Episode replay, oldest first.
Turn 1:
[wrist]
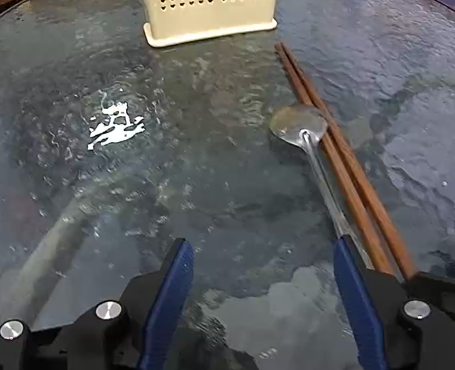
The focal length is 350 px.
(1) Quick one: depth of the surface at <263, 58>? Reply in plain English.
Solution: That's 0.296 m.
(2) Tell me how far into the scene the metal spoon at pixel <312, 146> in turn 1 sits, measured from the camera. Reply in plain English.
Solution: Depth: 0.211 m.
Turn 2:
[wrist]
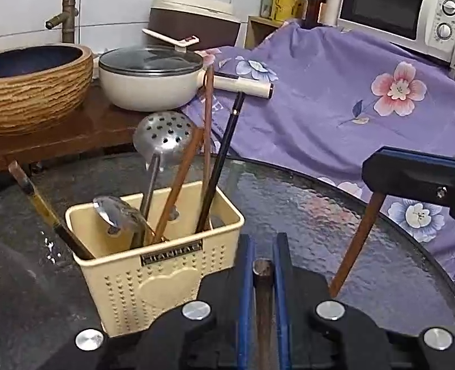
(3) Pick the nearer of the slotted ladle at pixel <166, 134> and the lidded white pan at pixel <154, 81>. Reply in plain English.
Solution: It's the slotted ladle.
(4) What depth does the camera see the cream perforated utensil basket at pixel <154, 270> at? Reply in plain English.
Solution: Depth: 0.273 m.
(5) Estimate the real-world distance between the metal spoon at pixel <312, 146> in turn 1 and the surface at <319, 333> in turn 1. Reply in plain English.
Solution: They're about 0.114 m apart.
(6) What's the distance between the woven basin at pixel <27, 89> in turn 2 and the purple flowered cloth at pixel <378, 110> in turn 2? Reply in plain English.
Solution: It's about 0.890 m.
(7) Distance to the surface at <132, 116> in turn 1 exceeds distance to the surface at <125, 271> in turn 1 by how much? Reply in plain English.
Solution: The gap is 0.079 m.
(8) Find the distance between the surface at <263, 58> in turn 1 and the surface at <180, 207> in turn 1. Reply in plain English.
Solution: That's roughly 0.173 m.
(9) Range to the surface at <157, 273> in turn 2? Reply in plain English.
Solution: 0.279 m, roughly.
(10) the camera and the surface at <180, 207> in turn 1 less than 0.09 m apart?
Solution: Nope.
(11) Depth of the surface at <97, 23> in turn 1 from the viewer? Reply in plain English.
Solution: It's about 0.365 m away.
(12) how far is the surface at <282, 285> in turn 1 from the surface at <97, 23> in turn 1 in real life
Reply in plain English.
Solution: Approximately 0.365 m.
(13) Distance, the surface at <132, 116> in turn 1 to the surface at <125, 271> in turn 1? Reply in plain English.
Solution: The distance is about 0.123 m.
